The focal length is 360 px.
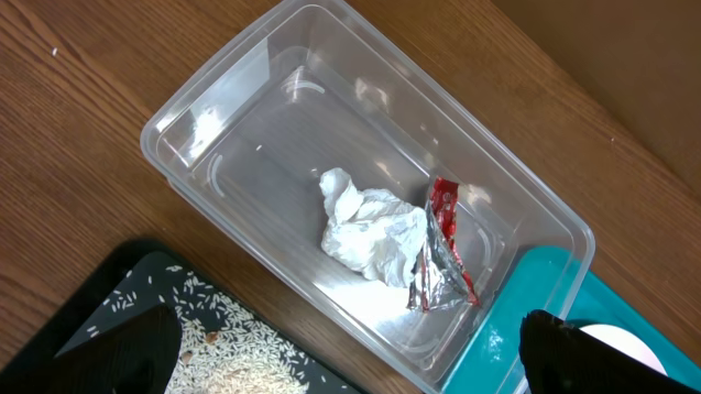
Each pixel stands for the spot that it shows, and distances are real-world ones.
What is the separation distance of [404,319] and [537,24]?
0.390m

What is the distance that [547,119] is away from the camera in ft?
1.427

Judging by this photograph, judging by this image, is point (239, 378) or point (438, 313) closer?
point (239, 378)

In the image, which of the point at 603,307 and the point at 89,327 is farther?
the point at 603,307

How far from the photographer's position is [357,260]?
315 mm

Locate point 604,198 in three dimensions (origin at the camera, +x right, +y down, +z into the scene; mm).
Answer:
(313, 2, 434)

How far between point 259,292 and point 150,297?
0.089 metres

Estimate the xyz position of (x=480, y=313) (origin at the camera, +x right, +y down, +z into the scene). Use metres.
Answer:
(0.133, 0.119, 0.363)

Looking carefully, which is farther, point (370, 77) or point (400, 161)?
point (400, 161)

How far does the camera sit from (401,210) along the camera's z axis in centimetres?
32.7

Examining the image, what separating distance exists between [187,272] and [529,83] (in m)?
0.436

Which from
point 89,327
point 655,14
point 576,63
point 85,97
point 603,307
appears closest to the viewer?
point 89,327

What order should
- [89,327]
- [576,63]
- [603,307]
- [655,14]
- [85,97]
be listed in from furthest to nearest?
[576,63], [603,307], [655,14], [85,97], [89,327]

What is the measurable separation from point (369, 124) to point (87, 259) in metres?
0.280

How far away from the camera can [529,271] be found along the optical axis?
0.387 metres

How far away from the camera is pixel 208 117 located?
0.280m

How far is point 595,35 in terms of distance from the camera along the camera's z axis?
40.7 cm

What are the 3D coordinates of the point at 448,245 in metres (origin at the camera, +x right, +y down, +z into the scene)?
(0.089, 0.045, 0.326)

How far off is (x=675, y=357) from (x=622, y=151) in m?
0.248

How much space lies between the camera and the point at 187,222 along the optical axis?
0.318 metres

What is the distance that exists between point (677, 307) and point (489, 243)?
0.273 meters

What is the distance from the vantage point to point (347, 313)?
336 millimetres

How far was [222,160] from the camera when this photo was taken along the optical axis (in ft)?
1.080
